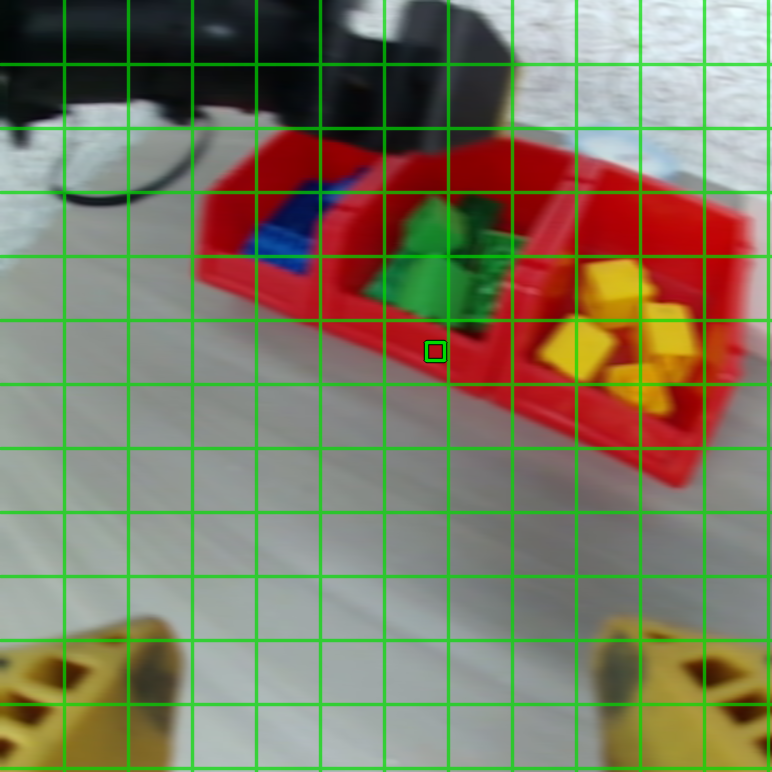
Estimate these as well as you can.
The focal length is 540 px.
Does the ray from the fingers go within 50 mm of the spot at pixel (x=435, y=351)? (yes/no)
Yes.
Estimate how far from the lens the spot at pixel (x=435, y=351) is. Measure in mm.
298 mm.
